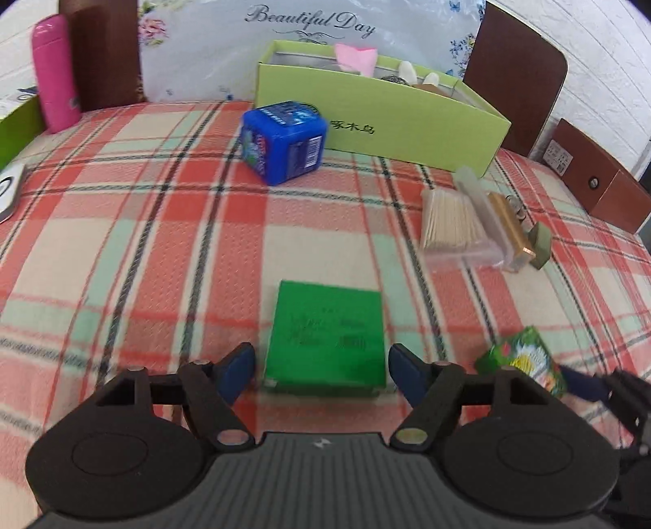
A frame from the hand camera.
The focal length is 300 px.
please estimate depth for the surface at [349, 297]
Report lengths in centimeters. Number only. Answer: 16.0
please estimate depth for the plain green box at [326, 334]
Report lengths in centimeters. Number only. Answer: 14.5
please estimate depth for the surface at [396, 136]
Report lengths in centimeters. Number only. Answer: 29.0
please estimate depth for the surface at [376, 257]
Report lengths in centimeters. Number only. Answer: 22.1
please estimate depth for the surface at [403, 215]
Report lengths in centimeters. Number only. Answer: 25.7
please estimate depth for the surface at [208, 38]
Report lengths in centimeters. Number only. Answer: 29.6
